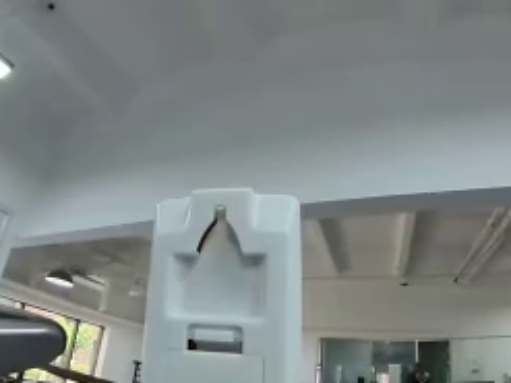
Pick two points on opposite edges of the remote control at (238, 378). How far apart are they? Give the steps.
Actual size ≈ 4.9 cm
Endpoints: (143, 375), (299, 381)
Size in the image = sqrt((299 - 143)^2 + (381 - 375)^2) = 156 px
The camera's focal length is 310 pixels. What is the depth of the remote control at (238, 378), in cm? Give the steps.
Distance from the camera = focal length * actual size / size in the image = 310 * 4.9 / 156 = 9.7 cm
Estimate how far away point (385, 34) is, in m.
2.06
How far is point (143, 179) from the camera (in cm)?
254.0
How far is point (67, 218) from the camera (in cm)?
281.0
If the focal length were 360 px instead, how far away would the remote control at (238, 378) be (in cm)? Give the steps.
Distance from the camera = focal length * actual size / size in the image = 360 * 4.9 / 156 = 11.3 cm
